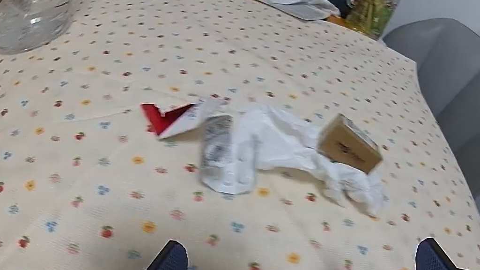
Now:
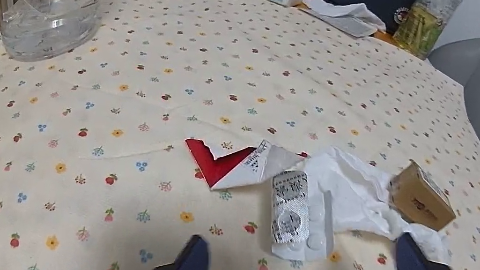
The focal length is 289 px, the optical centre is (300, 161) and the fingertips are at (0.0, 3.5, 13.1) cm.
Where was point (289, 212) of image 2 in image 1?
[215, 144]
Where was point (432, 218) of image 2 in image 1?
[358, 160]
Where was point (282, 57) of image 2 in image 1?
[231, 39]
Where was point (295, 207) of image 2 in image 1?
[220, 140]
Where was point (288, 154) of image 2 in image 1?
[220, 106]
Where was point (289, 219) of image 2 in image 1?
[214, 150]
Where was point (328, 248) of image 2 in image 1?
[254, 181]
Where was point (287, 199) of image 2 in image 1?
[214, 135]
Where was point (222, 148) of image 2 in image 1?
[170, 108]
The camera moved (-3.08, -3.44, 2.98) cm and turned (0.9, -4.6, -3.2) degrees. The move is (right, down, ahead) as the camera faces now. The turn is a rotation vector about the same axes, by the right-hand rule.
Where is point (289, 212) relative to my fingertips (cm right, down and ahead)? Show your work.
Match in image 1: (215, 144)
Lens distortion: small
With the camera's turn undone = (215, 144) rotated by (-0.9, 4.6, 3.2) degrees = (241, 145)
Shift in y = 145 − 212 = -67 px
Pixels from centre = 145 − 161 = -16 px
Depth = (focal length × move down − pixels from centre × move ahead) ÷ shift = (289 × (-3.44) − (-16) × 2.98) ÷ (-67) = (-994.16 − (-47.68)) ÷ (-67) = -946.48 ÷ (-67) = 14.1 cm
Right of the camera = (x − centre x) × depth ÷ focal length = (289 − 300) × 14.1 ÷ 289 = -0.5 cm
Down from the camera = (y − centre y) × depth ÷ focal length = (212 − 161) × 14.1 ÷ 289 = 2.5 cm
Offset = (right, down, depth) − fingertips = (-0.5, 2.5, 14.1) − (0.0, 3.5, 13.1) = (-0.5, -1.0, 1.0) cm
If I closed now, would that point be between the fingertips? maybe
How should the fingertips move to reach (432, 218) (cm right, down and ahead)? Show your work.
Match in image 1: (358, 160)
Lens distortion: too large to triangulate
Depth ≈ 18.8 cm
Right of the camera ≈ 9.4 cm
Down from the camera ≈ 4.0 cm
Offset = (right, down, depth) − fingertips = (9.4, 4.0, 18.8) − (0.0, 3.5, 13.1) = (9.4, 0.5, 5.7) cm
If I closed now, would that point be between the fingertips? no
